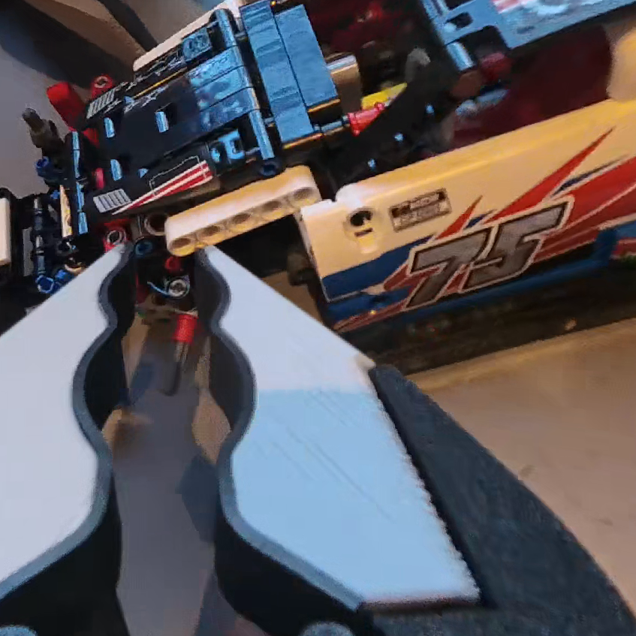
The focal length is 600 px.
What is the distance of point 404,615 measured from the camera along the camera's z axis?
67 millimetres

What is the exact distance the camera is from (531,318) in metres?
0.165

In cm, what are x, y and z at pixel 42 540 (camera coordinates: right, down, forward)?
(-3.2, 2.6, 6.4)

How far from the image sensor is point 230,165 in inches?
5.67

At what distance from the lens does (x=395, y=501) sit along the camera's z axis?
0.079m

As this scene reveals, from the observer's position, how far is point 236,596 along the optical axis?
3.01 inches

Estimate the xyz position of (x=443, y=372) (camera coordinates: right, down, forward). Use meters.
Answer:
(0.030, 0.015, 0.172)

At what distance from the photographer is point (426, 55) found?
0.455ft

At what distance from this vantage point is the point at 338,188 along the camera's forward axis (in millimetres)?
143

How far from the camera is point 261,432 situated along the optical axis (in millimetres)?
85

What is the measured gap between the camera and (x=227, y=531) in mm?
74
